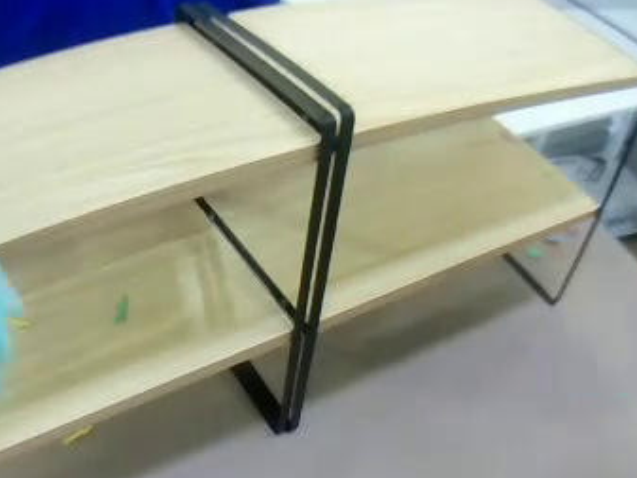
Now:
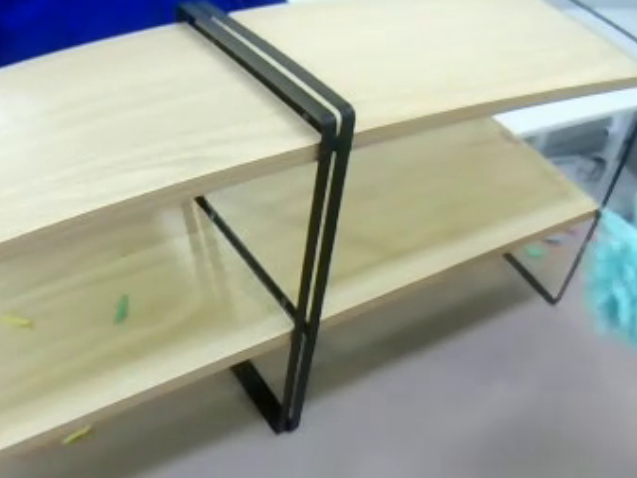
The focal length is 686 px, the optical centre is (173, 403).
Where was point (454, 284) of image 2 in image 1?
[454, 284]
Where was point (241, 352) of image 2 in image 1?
[241, 352]
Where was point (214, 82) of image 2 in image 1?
[214, 83]
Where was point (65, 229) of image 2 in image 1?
[65, 230]
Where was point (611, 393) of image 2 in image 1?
[611, 394]
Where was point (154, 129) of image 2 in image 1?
[154, 130]
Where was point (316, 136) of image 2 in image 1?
[316, 137]
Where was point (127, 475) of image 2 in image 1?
[128, 475]
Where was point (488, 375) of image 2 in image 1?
[488, 375]
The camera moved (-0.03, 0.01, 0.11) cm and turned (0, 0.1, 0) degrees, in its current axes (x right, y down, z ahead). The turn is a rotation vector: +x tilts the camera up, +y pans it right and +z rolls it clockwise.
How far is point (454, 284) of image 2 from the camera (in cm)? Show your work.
Match in image 1: (454, 284)
Lens distortion: too large to triangulate
Depth by eye ≈ 78.2 cm
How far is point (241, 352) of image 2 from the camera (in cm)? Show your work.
Match in image 1: (241, 352)
Lens distortion: small
Without the rotation = (241, 352) rotated by (0, -0.1, 0) degrees = (240, 352)
Shift in x = 240 − 241 = -1 px, too small to triangulate
Depth by eye ≈ 53.6 cm
